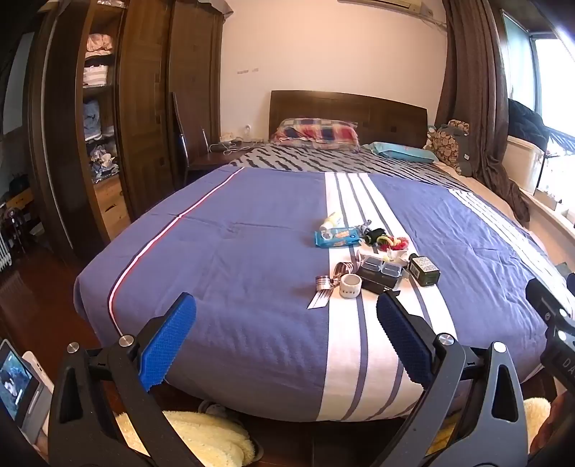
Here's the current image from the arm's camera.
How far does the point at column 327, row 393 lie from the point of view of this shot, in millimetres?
235
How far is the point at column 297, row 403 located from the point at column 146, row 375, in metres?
0.278
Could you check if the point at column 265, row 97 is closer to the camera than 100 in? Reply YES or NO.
YES
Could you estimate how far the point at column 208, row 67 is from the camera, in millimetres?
1598
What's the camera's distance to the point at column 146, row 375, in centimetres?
5.5
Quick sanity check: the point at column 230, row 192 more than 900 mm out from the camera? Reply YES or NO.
NO
